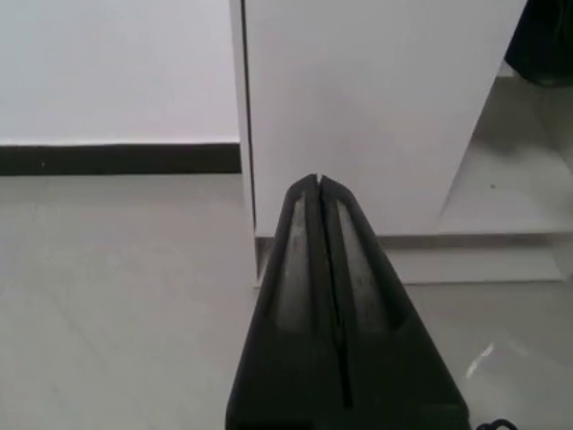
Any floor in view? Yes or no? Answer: Yes.
